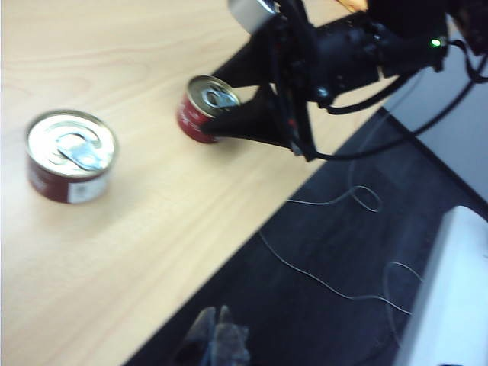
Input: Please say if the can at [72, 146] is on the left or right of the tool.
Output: Left
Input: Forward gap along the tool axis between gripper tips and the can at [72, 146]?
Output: 0.146 metres
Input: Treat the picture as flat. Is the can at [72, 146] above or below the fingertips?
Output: Above
